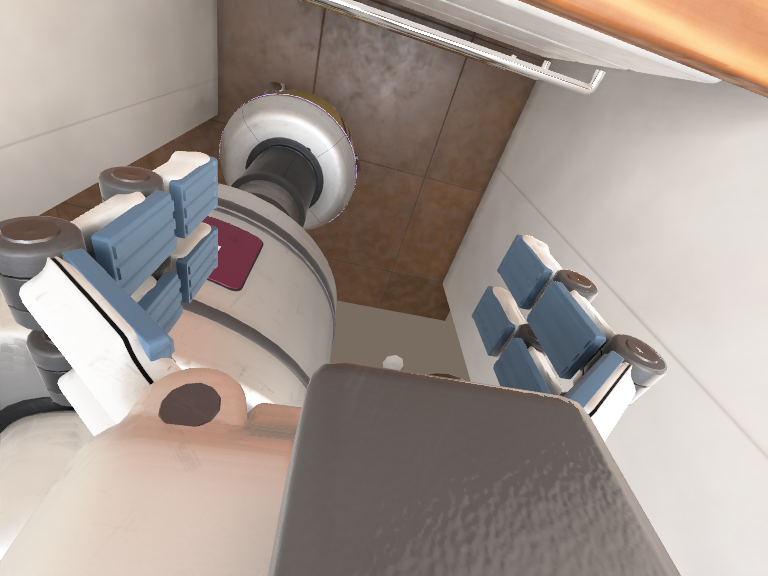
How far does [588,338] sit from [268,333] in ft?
0.821

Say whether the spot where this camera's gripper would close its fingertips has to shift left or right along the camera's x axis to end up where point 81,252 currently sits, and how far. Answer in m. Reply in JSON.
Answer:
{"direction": "left", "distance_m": 0.053}

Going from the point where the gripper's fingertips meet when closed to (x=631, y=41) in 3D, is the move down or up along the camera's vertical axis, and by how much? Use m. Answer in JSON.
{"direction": "up", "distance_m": 0.235}

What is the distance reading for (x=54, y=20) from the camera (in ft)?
1.616

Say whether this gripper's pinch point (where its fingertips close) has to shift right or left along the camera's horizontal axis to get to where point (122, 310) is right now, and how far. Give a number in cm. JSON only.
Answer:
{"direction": "left", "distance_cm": 3.8}

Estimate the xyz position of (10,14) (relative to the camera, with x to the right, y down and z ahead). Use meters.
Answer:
(-0.467, -0.342, 0.431)

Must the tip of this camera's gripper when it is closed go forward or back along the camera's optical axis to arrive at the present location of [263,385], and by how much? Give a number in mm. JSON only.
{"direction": "forward", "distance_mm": 111}

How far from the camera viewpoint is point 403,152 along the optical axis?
49.53 inches

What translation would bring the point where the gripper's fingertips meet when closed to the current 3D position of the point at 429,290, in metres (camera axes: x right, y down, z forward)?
(0.225, 0.029, 1.497)

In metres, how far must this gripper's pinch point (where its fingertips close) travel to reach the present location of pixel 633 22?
0.368

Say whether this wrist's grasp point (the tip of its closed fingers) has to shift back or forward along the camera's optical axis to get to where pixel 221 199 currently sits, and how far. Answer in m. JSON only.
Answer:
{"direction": "forward", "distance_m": 0.228}

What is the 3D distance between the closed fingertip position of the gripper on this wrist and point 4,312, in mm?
237

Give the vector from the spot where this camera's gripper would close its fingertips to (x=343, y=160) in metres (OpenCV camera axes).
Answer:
(-0.097, -0.313, 0.742)

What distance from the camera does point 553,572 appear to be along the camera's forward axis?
2.4 centimetres

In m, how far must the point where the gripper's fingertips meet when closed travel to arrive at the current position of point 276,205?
0.535

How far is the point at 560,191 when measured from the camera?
901 mm

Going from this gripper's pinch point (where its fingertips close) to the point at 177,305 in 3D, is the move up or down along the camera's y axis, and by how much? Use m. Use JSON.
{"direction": "down", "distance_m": 0.023}

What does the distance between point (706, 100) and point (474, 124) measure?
2.368 ft

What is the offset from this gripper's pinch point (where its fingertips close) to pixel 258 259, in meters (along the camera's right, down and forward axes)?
(-0.116, -0.011, 0.192)

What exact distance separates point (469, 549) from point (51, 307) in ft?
0.258
